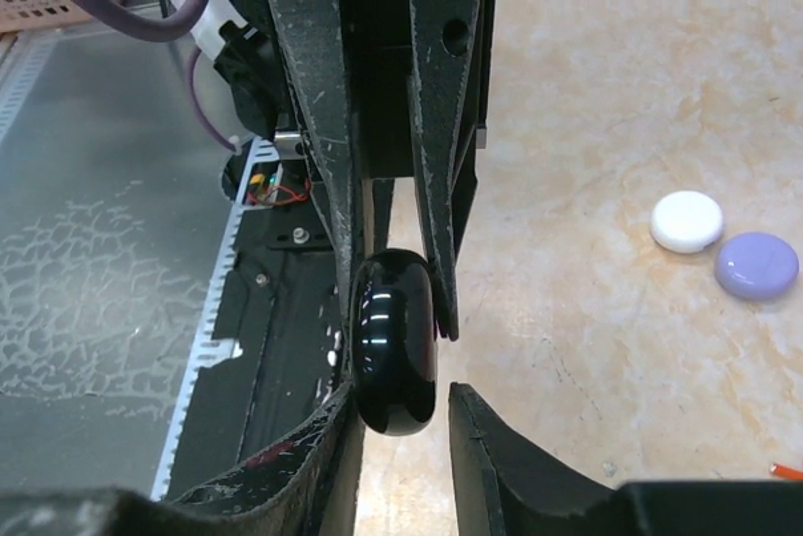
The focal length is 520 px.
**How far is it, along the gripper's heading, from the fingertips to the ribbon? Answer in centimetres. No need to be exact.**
not visible

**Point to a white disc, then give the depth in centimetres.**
x=686, y=221, 37 centimeters

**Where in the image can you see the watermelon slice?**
not in this picture

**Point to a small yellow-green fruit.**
small yellow-green fruit not visible

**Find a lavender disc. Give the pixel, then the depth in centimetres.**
x=757, y=265, 34 centimeters

